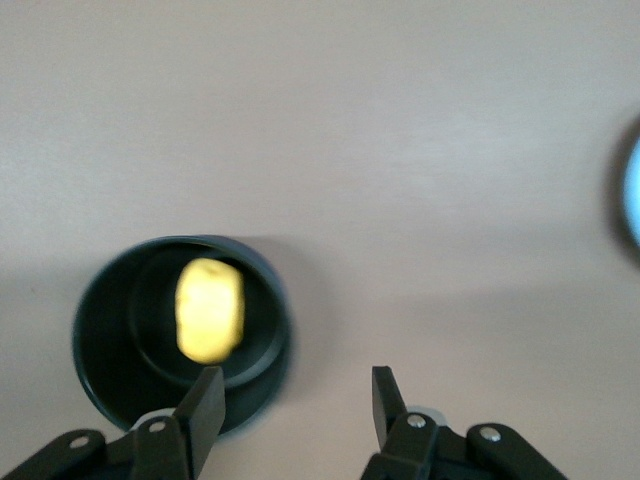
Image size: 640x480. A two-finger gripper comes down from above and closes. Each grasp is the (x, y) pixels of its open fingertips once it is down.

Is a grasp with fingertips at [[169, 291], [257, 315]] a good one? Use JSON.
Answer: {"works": true}

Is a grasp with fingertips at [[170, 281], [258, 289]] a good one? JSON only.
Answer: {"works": false, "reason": "blocked"}

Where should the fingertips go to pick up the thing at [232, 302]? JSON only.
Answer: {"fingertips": [[174, 307], [253, 307]]}

